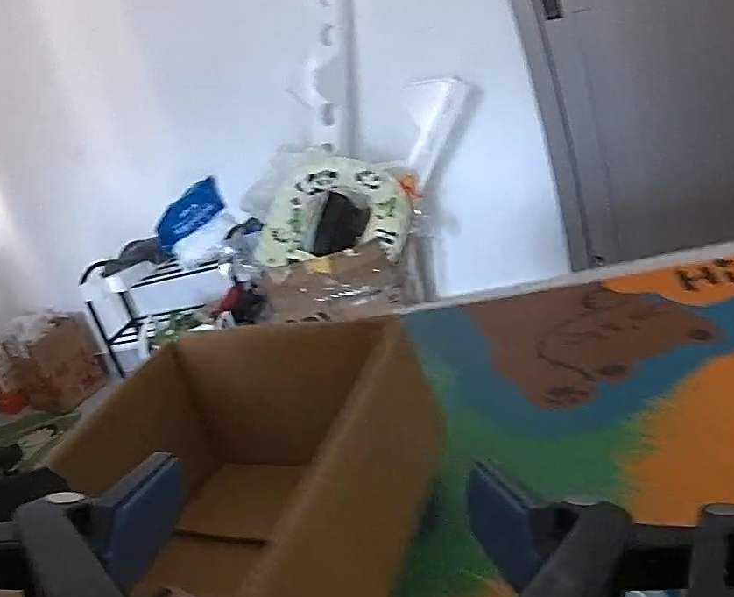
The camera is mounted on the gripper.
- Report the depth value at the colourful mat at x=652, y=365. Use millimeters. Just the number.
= 415
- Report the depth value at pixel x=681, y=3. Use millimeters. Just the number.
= 1623
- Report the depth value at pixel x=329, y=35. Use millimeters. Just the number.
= 1837
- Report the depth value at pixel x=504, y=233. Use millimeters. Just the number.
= 2039
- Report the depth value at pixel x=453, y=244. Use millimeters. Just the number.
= 2086
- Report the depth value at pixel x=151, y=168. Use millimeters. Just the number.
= 2187
